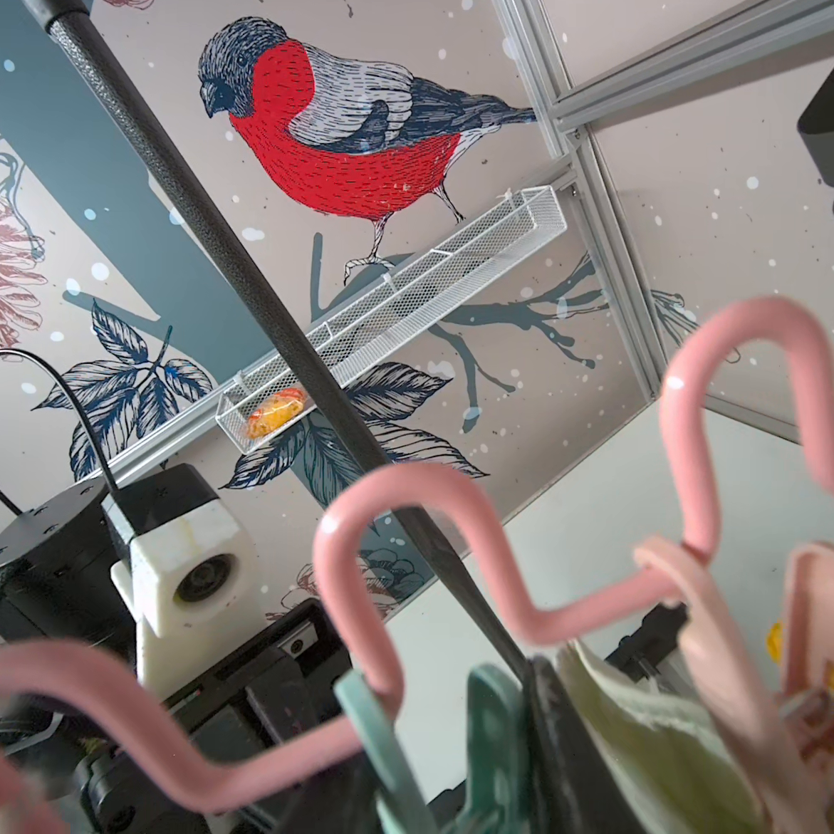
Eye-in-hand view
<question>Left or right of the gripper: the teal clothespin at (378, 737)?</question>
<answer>Left</answer>
